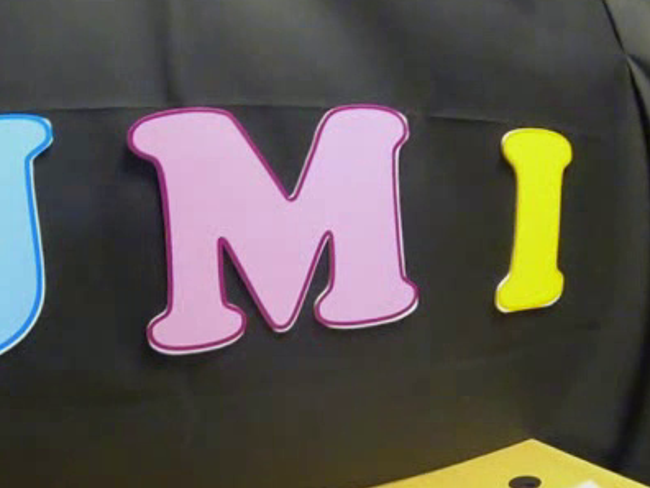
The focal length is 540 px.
<question>Estimate the distance between the camera and the point at x=386, y=193. Give it in centimeters.</question>
<answer>From where the picture was taken, the point at x=386, y=193 is about 67.4cm away.</answer>
<question>Checking: how far is the point at x=107, y=25 from my camera right now (centimeters)?</question>
<answer>The point at x=107, y=25 is at a depth of 53.7cm.</answer>
<question>Which of these two is further from the camera: the point at x=48, y=239, the point at x=334, y=56?</question>
<answer>Between the point at x=334, y=56 and the point at x=48, y=239, the one that lies farther from the camera is the point at x=334, y=56.</answer>
<question>Estimate how far from the lens the point at x=38, y=286 is. Give it in centimeters.</question>
<answer>The depth of the point at x=38, y=286 is 50.2cm.</answer>
<question>How much is the distance from the point at x=386, y=193 to the point at x=7, y=234 (centimeters)?</question>
<answer>Measured in 3D, the distance from the point at x=386, y=193 to the point at x=7, y=234 is 46.0cm.</answer>
<question>What's the distance from my viewpoint to the point at x=97, y=247 (centimeters)?</question>
<answer>From where the picture was taken, the point at x=97, y=247 is about 53.3cm away.</answer>
<question>What is the distance between the camera and the point at x=7, y=234 (centimeters)?</question>
<answer>The depth of the point at x=7, y=234 is 48.3cm.</answer>
